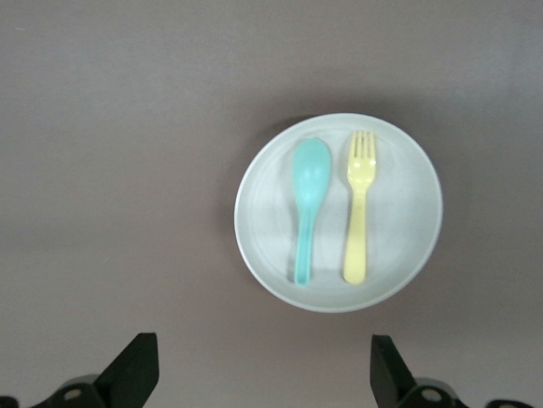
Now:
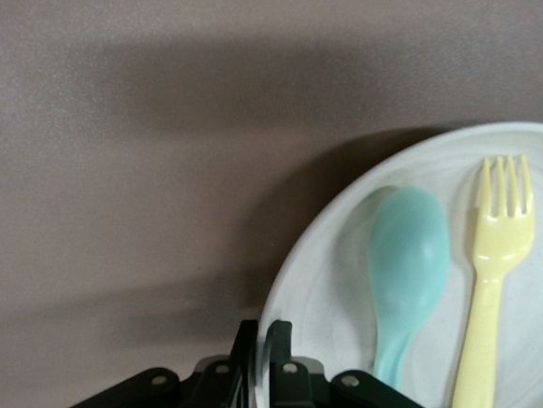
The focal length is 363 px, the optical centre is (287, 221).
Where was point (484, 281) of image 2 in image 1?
[356, 192]
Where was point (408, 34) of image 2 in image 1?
[315, 69]
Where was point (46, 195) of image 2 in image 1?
[158, 124]
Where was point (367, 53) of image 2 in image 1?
[296, 76]
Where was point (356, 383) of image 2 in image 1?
on the gripper
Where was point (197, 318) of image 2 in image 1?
[212, 191]
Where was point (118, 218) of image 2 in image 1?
[184, 138]
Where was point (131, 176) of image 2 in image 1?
[192, 120]
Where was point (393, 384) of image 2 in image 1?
[307, 240]
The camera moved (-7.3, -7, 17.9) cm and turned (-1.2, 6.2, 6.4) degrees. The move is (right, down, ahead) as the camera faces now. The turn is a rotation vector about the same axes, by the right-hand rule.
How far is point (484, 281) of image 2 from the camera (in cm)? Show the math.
Same point in image 1: (356, 192)
Lens distortion: small
Corrected for the turn = (356, 192) rotated by (1.2, -6.2, -6.4) degrees = (312, 180)
Shift in x = 312 − 484 = -172 px
Pixels from centre = 312 − 287 = 25 px
Depth = (focal length × move right − pixels from centre × move ahead) ÷ shift = (363 × (-7.3) − 25 × 17.9) ÷ (-172) = (-2649.9 − 447.5) ÷ (-172) = -3097.4 ÷ (-172) = 18.0 cm
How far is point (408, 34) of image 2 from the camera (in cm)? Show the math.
Same point in image 1: (315, 69)
Lens distortion: small
Corrected for the turn = (315, 69) rotated by (1.2, -6.2, -6.4) degrees = (258, 60)
Shift in x = 258 − 408 = -150 px
Pixels from centre = 258 − 287 = -29 px
Depth = (focal length × move right − pixels from centre × move ahead) ÷ shift = (363 × (-7.3) − (-29) × 17.9) ÷ (-150) = (-2649.9 − (-519.1)) ÷ (-150) = -2130.8 ÷ (-150) = 14.2 cm
